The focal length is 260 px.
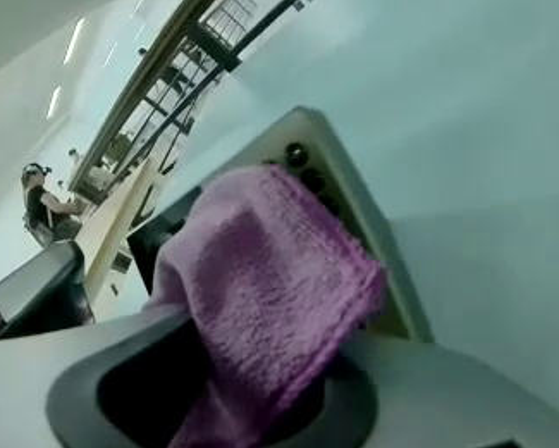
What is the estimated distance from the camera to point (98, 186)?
5.121 feet

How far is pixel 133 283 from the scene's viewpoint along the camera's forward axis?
0.41 m

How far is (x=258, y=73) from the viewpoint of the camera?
1.779ft

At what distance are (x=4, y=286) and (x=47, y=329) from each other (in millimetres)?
60

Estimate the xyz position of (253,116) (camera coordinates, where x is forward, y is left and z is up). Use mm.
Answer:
(431, 41, 188)

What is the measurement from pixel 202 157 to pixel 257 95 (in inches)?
6.69

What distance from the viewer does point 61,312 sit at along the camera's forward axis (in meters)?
0.18

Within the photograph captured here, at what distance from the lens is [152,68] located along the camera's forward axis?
30.40 inches

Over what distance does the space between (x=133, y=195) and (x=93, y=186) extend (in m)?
0.93

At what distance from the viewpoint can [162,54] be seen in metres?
0.72

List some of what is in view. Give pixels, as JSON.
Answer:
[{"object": "cloth", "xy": [267, 290]}]

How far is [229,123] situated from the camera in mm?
503

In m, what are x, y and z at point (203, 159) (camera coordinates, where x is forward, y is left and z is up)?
(0.488, 0.148, 0.127)

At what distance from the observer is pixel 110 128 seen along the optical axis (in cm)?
105.4
